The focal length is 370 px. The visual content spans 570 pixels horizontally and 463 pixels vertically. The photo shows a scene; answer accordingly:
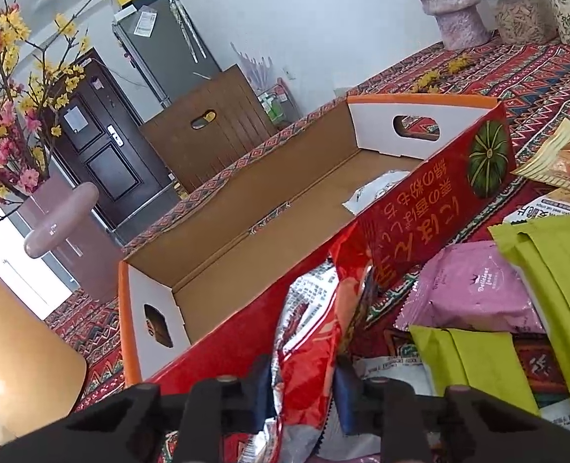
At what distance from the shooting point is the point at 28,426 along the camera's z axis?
0.973 feet

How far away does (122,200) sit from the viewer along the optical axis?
14.554ft

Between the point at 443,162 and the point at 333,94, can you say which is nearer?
the point at 443,162

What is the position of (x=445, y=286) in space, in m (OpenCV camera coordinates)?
(0.093, 0.030, 0.200)

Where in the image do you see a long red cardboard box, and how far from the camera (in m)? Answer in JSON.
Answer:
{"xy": [433, 203], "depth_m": 0.231}

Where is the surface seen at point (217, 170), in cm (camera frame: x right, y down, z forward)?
(-23.0, -21.1, 124.7)

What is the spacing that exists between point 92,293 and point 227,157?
0.82m

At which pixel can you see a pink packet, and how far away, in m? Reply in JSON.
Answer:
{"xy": [473, 293], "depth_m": 0.183}

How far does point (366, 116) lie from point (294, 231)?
0.16 meters

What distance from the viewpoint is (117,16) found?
8.098 ft

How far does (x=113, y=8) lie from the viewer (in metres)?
3.29

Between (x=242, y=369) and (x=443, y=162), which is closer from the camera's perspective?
(x=242, y=369)

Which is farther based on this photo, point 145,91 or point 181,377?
point 145,91

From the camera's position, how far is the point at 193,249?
407 millimetres

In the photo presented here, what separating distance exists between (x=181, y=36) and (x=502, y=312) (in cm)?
320.3

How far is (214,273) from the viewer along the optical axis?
39.9cm

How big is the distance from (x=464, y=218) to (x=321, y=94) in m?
1.68

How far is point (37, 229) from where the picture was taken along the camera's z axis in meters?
0.45

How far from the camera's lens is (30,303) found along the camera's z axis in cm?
233.7
